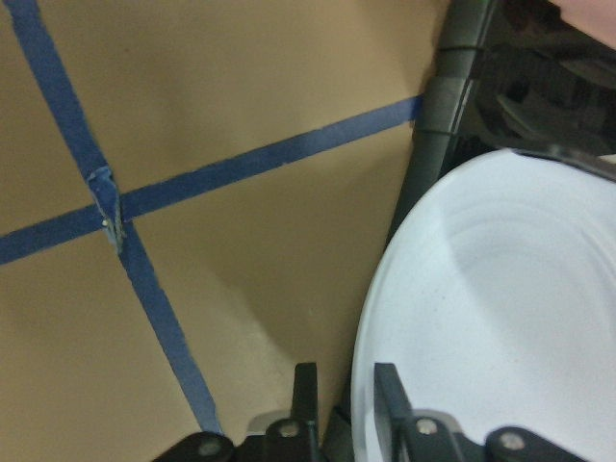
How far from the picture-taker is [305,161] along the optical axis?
186mm

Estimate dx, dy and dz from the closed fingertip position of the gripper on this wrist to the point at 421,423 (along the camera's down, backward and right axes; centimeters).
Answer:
(-0.9, 4.6, 1.6)

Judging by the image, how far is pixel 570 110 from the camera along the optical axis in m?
0.208

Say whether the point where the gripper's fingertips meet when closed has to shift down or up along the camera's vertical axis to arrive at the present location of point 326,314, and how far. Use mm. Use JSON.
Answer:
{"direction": "up", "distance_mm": 20}

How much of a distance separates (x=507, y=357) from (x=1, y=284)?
208mm

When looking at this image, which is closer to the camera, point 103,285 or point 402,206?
point 103,285

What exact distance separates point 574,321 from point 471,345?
54mm

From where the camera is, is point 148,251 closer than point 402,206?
Yes

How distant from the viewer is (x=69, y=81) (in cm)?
15.3

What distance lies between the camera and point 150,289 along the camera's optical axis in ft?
0.581

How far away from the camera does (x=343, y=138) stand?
0.189 m

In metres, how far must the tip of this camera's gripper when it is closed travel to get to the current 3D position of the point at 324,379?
0.055

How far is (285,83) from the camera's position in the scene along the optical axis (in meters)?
0.177

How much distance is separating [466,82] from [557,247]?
8.5 cm

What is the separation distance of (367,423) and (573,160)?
0.112m

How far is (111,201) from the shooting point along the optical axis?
0.542 ft

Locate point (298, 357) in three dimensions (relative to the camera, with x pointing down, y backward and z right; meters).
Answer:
(0.058, -0.206, -0.005)

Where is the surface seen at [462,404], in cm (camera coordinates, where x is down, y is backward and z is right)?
(7.5, -19.5, 6.6)

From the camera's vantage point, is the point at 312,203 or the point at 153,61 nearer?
the point at 153,61

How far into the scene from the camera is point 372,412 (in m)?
0.164

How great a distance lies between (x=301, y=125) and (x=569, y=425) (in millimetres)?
184

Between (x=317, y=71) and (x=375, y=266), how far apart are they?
90 millimetres

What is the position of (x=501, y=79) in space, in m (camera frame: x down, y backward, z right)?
(-0.064, -0.185, 0.080)

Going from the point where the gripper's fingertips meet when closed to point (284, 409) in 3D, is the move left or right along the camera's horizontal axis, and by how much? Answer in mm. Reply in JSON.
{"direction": "left", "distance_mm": 25}

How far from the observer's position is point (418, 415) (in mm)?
121
